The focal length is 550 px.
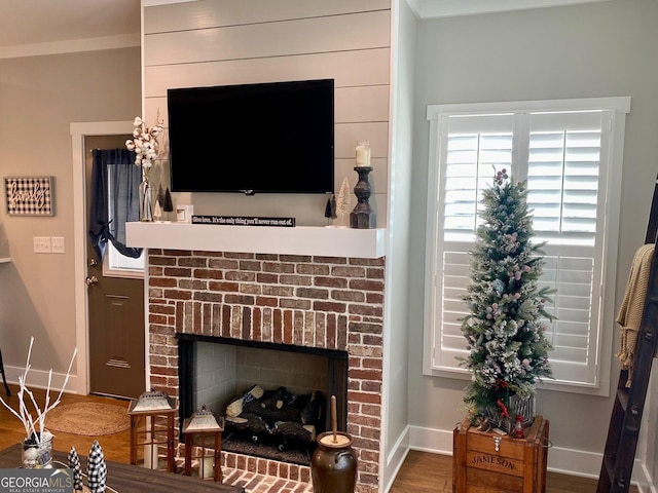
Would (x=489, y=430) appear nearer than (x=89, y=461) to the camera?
No

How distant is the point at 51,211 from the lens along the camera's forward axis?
444 cm

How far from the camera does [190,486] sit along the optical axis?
204cm

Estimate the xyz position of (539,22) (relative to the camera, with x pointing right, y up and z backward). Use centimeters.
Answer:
(118, 126, -311)

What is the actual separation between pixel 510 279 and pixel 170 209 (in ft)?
6.43

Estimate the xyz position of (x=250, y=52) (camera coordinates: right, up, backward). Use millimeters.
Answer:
(-433, 1068, -3053)

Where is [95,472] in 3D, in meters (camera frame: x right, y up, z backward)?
(-0.76, -0.74, -1.80)

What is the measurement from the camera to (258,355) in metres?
3.67

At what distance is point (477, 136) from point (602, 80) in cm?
71

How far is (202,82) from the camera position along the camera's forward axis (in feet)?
10.4

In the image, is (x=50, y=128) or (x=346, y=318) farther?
(x=50, y=128)

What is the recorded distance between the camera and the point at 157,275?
11.0 ft

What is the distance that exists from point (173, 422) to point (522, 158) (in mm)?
2433

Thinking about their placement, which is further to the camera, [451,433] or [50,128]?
[50,128]

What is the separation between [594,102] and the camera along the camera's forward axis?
3.02 m

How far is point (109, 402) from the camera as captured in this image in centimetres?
432

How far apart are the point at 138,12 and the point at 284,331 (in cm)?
225

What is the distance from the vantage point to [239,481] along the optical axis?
314 centimetres

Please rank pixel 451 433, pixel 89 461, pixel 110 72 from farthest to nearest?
1. pixel 110 72
2. pixel 451 433
3. pixel 89 461

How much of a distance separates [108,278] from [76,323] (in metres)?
0.47

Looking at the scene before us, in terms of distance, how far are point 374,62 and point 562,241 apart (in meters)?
1.45

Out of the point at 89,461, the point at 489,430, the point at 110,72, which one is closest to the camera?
the point at 89,461

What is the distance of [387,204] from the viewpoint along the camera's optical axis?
2.87m
